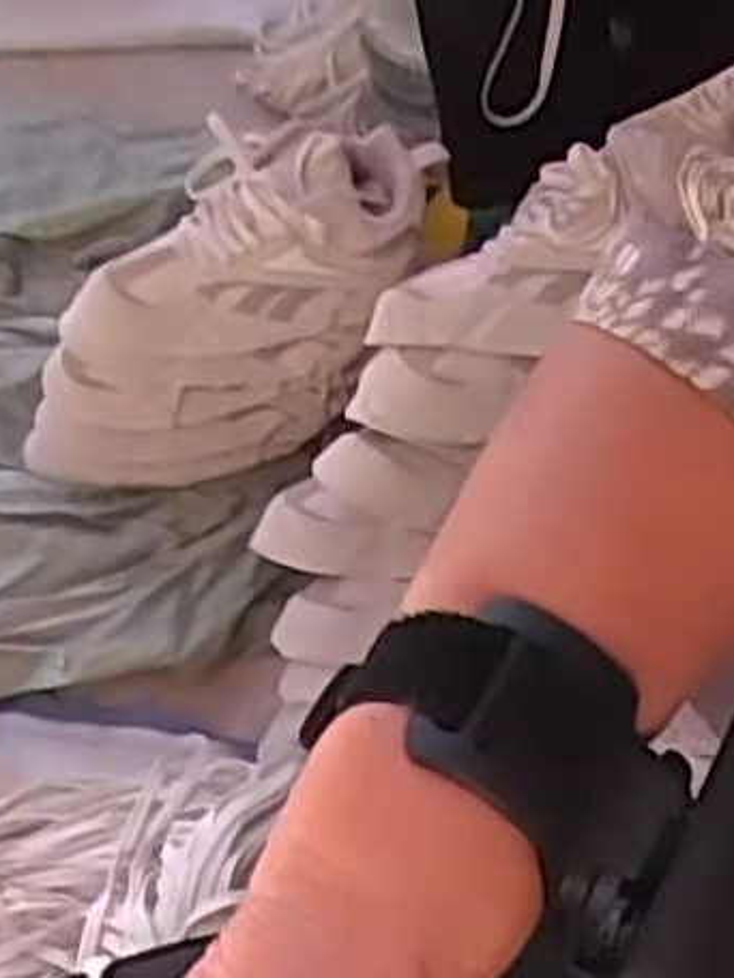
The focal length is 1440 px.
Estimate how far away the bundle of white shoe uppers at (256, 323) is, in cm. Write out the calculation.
Endpoints: (26, 464), (434, 145)
Actual size: about 36.8 cm
Size in pixels = sqrt((434 - 26)^2 + (464 - 145)^2) = 518 px
Distance = focal length * actual size / size in pixels = 1440 * 36.8 / 518 = 102.3 cm
